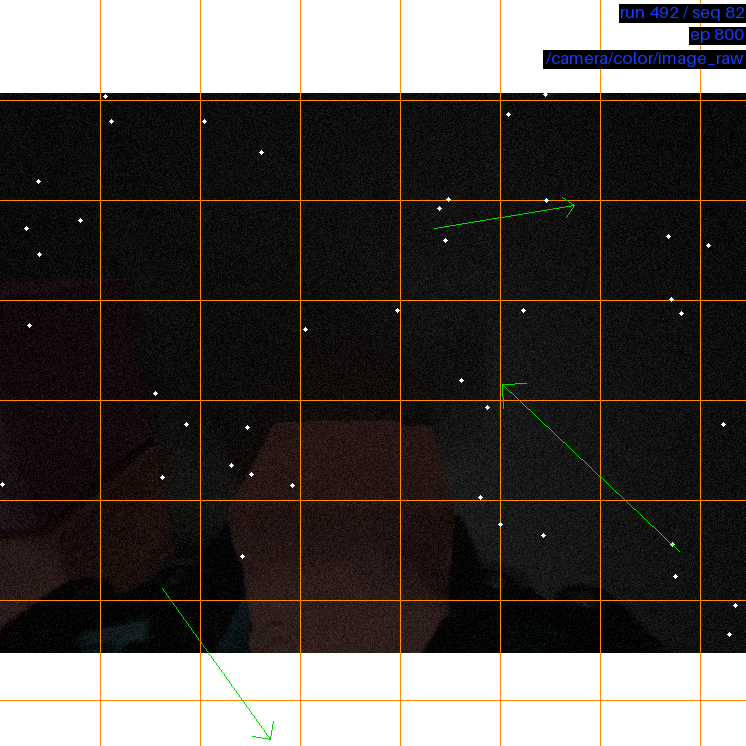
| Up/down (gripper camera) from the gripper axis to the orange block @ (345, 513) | up |
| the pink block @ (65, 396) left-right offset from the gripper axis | 8 cm to the left |
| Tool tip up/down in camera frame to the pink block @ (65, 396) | up |
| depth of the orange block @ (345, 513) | 11 cm |
